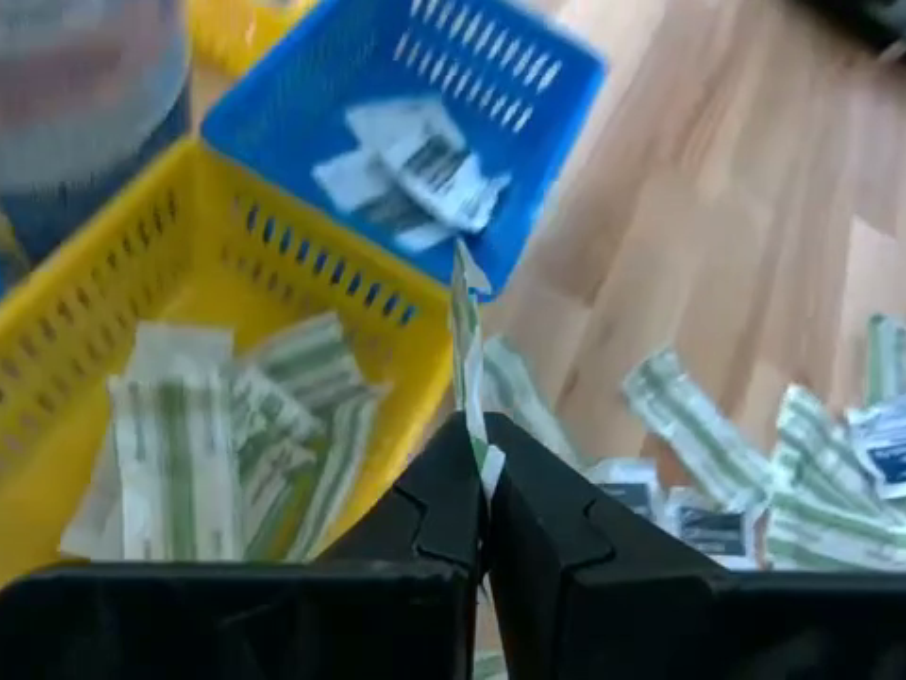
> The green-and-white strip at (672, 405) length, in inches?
Estimated 3.1 inches.
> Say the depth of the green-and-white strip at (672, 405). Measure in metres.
Its depth is about 0.278 metres.
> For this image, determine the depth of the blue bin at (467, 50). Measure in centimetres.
Approximately 29.2 centimetres.
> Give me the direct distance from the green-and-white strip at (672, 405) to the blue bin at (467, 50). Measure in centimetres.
Somewhere around 19.3 centimetres.
